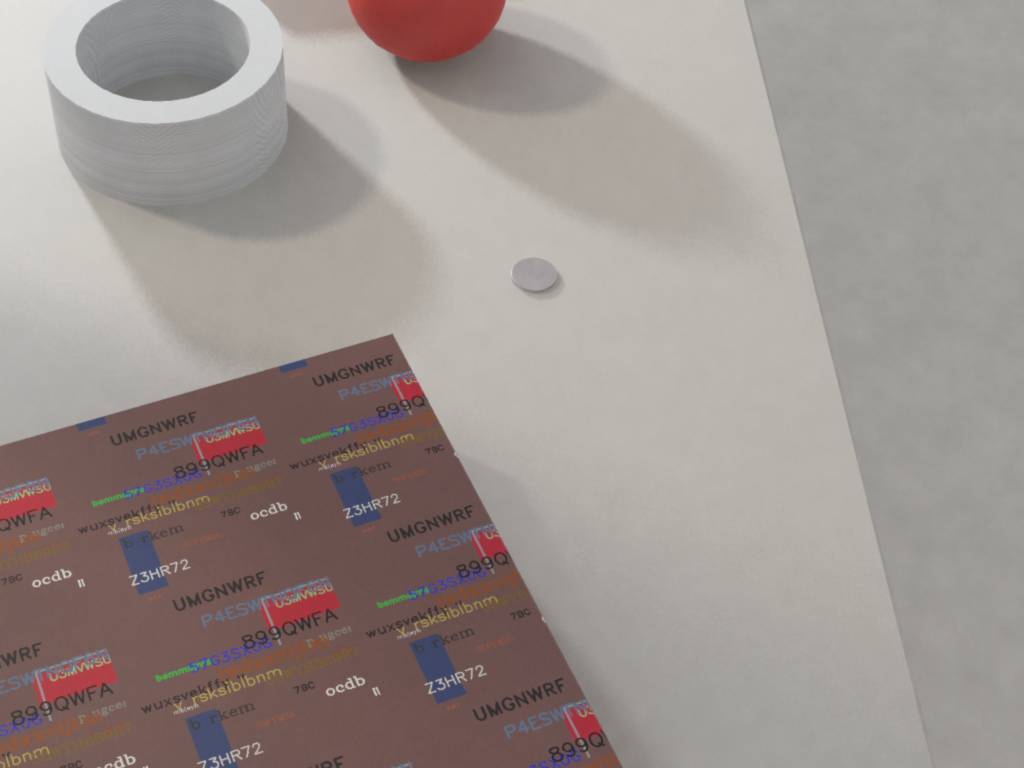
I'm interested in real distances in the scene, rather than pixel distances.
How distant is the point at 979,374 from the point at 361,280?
122.8cm

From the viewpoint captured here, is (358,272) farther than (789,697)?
Yes

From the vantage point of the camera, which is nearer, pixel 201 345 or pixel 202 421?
pixel 202 421

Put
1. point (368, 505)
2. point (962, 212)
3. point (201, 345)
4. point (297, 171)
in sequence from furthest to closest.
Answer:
point (962, 212), point (297, 171), point (201, 345), point (368, 505)

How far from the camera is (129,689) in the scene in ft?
1.962

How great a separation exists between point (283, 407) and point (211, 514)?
5.4 cm

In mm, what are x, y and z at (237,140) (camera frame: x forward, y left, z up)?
(810, 119, 106)

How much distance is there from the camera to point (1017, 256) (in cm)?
201.6

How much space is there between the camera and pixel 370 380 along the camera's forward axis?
2.261 feet

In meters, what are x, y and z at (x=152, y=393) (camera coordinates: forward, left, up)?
(0.751, 0.144, -0.004)

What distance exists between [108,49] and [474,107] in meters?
0.170

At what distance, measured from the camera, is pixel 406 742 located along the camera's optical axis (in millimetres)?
590

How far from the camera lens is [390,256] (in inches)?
31.80

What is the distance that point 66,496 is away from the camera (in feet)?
2.125

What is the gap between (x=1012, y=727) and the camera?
1627 mm

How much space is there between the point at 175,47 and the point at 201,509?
30.3 centimetres

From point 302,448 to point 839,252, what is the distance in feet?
4.649

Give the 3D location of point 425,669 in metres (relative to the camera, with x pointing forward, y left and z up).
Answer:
(0.608, 0.028, -0.093)

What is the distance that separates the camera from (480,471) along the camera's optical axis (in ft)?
2.401

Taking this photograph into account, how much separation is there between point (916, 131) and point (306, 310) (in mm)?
1490

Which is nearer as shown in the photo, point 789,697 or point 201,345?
point 789,697

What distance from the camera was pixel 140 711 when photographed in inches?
23.34

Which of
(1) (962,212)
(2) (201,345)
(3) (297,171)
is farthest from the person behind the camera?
(1) (962,212)
